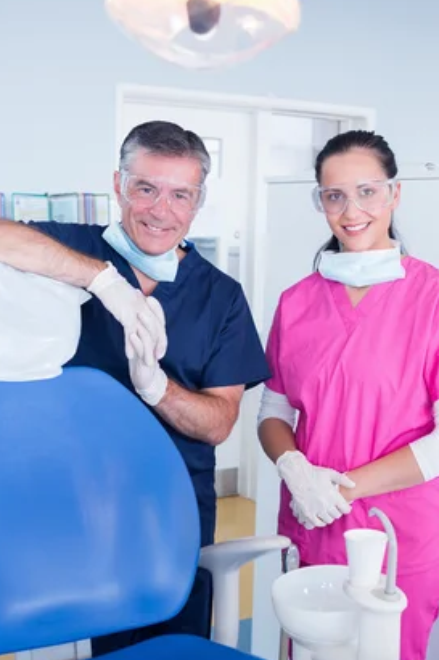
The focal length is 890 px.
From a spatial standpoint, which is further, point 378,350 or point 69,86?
point 69,86

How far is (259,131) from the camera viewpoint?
3.66 metres

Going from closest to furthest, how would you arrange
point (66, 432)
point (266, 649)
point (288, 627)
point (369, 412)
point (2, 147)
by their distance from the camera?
point (288, 627), point (66, 432), point (369, 412), point (266, 649), point (2, 147)

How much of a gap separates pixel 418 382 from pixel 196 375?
1.12 ft

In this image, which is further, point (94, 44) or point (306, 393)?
point (94, 44)

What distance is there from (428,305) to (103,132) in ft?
6.95

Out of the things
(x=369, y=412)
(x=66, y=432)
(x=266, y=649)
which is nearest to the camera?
(x=66, y=432)

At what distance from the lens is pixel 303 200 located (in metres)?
2.03

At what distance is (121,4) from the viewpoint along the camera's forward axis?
0.66 metres

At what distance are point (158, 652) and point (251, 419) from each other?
2.77 m

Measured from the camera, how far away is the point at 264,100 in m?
3.58

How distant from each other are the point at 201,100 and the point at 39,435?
2.58m

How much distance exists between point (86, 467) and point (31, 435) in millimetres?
81

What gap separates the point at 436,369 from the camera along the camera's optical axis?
52.3 inches

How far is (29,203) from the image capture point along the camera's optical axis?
3.13 metres

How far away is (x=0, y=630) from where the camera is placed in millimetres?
1011

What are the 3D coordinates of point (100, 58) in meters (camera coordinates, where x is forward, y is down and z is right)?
(3.21, -0.96, -0.42)

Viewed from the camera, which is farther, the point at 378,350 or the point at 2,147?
the point at 2,147

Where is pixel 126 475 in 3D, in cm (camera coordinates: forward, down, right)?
(113, 19, -12)

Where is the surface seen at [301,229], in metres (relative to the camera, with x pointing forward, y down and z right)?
(2.03, -0.23, 0.19)

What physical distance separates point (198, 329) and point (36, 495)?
1.35 feet

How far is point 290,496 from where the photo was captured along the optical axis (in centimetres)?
149

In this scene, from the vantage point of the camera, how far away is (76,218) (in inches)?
125
